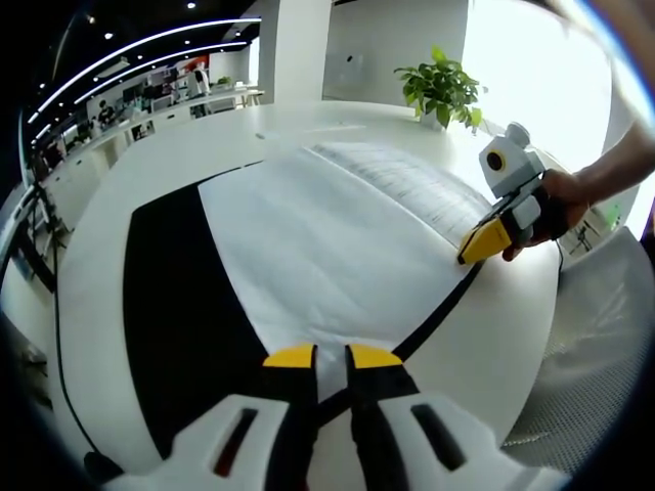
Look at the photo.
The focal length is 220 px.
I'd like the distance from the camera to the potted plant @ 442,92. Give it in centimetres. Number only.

58.1

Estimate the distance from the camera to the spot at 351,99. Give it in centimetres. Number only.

273.3

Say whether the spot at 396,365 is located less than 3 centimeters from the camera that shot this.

no

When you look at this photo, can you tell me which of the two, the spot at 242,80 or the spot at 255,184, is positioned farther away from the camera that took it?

spot at 242,80

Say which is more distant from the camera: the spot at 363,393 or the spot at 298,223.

spot at 298,223

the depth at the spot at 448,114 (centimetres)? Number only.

60.9

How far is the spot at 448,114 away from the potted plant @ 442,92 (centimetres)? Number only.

9.2

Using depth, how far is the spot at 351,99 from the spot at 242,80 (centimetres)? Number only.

431.2

